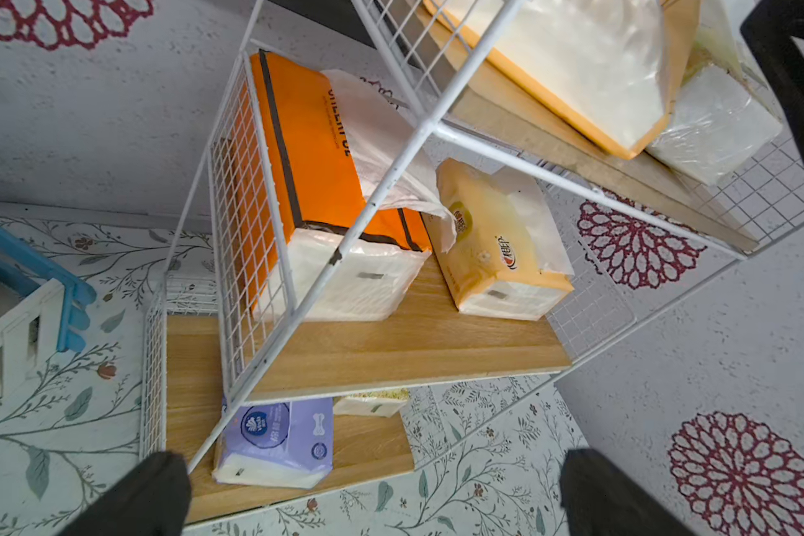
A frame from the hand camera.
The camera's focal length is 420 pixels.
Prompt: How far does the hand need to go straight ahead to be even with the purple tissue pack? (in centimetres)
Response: Approximately 19.3 cm

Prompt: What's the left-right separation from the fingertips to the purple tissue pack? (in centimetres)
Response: Left: 9.8 cm

